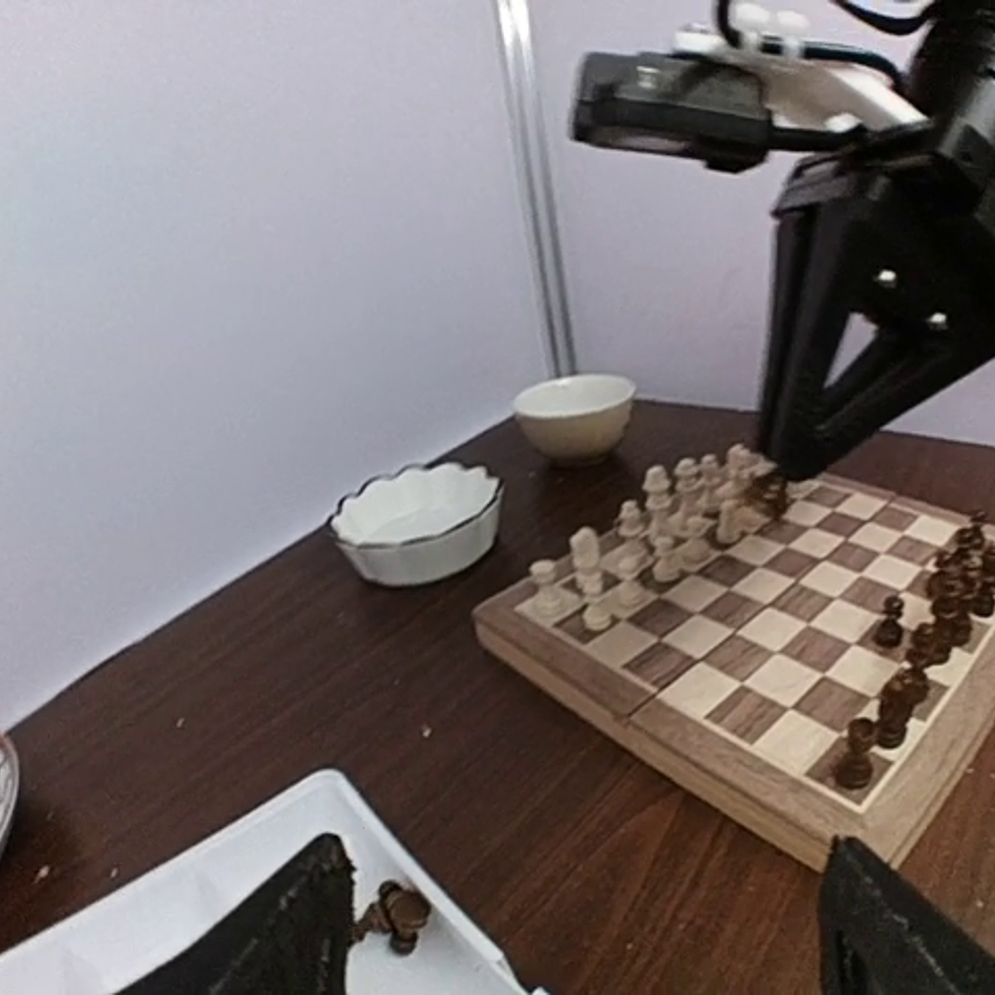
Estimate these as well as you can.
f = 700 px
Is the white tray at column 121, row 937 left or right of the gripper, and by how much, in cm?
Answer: 21.1 cm to the left
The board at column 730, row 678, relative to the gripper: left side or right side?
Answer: Right
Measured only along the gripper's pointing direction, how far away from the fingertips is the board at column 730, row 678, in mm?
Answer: About 218 mm
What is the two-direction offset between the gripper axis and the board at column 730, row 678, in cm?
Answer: 7.3 cm to the right, then 13.0 cm down
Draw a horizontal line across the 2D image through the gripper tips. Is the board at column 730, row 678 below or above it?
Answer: Above
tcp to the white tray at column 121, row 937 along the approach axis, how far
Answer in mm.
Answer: About 66 mm
